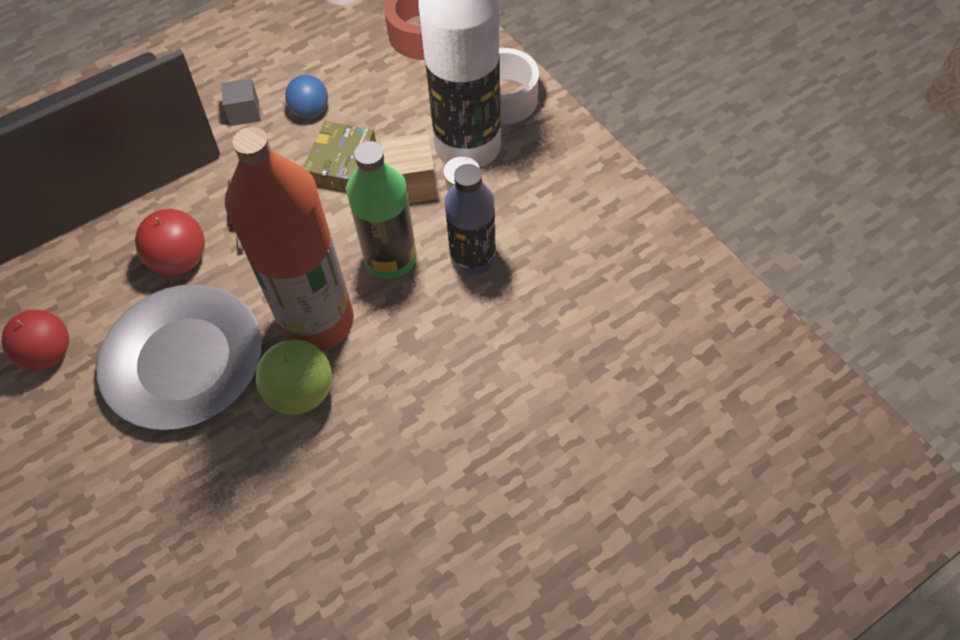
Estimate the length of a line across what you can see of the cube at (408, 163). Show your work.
True size ~ 8.1 cm
Edge pixels: (404, 136), (415, 201)
Size in the image = sqrt((415 - 404)**2 + (201 - 136)**2) = 66 px
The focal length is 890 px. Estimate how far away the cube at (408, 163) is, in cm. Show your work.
Depth = focal length * true size / size in the image = 890 * 8.1 / 66 = 109.2 cm
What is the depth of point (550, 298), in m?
1.053
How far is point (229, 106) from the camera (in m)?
1.175
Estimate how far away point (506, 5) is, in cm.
238.5
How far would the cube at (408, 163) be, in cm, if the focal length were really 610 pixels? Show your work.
Depth = focal length * true size / size in the image = 610 * 8.1 / 66 = 74.9 cm
